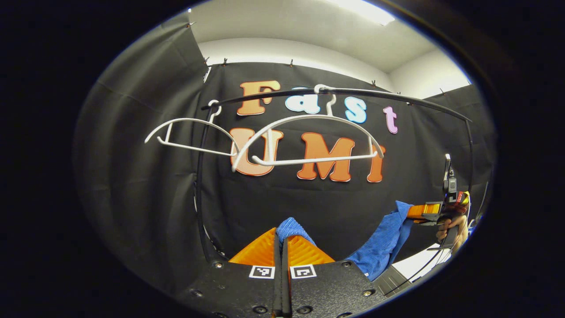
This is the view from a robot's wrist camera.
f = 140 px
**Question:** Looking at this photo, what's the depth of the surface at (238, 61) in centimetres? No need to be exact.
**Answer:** 87 cm.

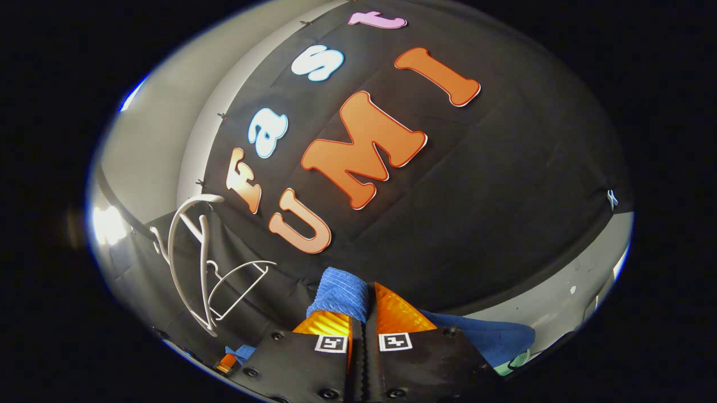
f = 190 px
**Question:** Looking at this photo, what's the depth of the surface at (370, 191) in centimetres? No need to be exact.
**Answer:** 62 cm.

